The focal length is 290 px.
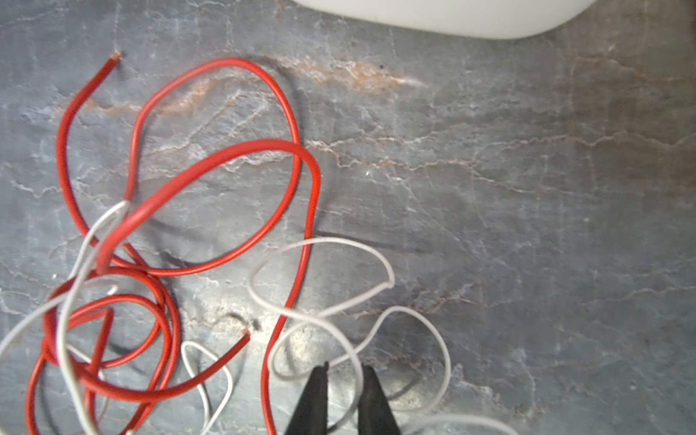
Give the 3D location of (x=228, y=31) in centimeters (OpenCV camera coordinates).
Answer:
(-5.4, -7.8, 12.8)

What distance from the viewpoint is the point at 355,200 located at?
0.12 meters

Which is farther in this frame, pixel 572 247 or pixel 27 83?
pixel 27 83

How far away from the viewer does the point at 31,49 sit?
0.14 metres

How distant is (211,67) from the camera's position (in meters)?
0.12

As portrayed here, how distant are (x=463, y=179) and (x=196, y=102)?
12.3 centimetres

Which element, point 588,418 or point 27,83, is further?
point 27,83

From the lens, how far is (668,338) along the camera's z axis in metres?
0.11

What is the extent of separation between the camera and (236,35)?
0.419ft

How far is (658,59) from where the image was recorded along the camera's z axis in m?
0.11

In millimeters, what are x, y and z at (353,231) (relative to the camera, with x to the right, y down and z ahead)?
(2, 6, 124)

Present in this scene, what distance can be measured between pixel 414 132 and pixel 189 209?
0.11 metres

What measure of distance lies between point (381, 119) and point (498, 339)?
3.86 inches

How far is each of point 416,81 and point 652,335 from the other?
131 mm

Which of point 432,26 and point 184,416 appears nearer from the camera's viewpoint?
point 432,26

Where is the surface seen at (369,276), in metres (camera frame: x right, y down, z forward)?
(0.009, 0.024, 0.123)

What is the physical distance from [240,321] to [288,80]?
4.08 inches

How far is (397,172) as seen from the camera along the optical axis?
0.12m

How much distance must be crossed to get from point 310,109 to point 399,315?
9.1cm

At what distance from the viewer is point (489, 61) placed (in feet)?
0.38

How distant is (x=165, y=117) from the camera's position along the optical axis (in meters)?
0.13
